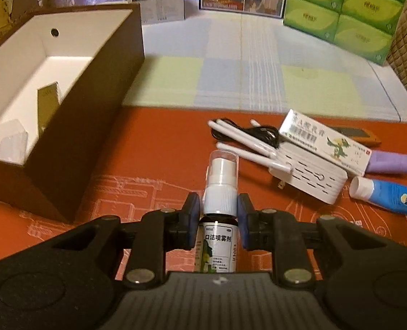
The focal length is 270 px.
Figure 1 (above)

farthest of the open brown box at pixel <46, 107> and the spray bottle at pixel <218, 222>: The open brown box.
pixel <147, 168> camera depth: 34 cm.
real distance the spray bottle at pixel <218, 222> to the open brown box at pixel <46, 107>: 30 cm.
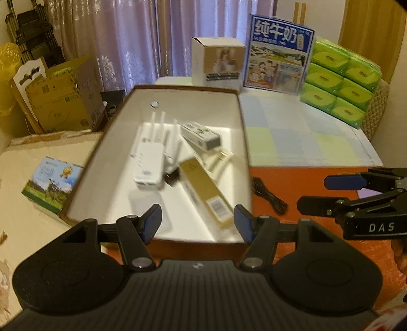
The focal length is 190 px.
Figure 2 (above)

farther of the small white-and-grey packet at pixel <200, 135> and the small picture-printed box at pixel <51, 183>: The small picture-printed box.
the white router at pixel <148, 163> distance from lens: 36 cm.
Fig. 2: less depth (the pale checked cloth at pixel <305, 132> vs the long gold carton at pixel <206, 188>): The long gold carton.
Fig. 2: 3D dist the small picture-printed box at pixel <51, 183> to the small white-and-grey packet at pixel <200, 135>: 58 cm.
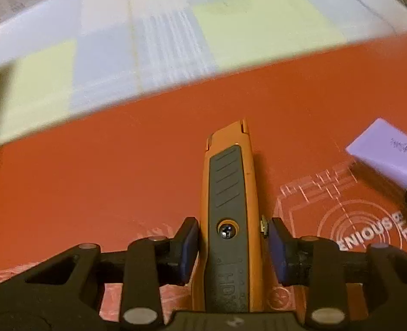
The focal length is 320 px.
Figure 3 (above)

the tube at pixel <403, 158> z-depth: 18 cm.
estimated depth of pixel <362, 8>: 34 cm.
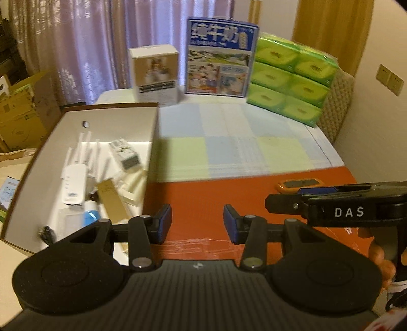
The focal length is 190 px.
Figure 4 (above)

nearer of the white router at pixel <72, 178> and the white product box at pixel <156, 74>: The white router.
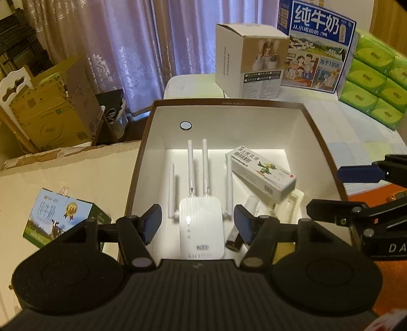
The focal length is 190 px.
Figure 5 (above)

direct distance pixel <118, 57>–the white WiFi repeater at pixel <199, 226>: 143 cm.
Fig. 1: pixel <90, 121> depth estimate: 31 cm.
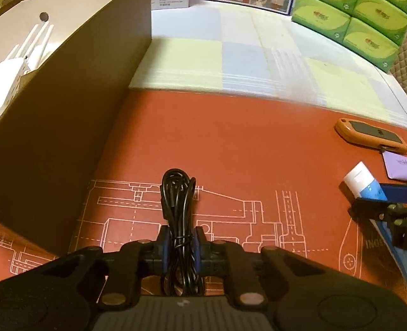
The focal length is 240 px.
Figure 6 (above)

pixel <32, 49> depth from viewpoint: 25 cm.
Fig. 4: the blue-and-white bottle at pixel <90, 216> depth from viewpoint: 30 cm.
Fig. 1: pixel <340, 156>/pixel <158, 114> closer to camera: Pixel <340, 156>.
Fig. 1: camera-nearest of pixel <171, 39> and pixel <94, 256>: Pixel <94, 256>.
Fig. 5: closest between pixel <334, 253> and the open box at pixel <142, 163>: Pixel <334, 253>.
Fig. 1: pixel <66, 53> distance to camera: 48 cm.
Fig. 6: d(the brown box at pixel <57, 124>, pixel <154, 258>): 10 cm.
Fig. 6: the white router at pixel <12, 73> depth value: 21 cm.
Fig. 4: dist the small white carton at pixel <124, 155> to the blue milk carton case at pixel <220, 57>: 44 cm.
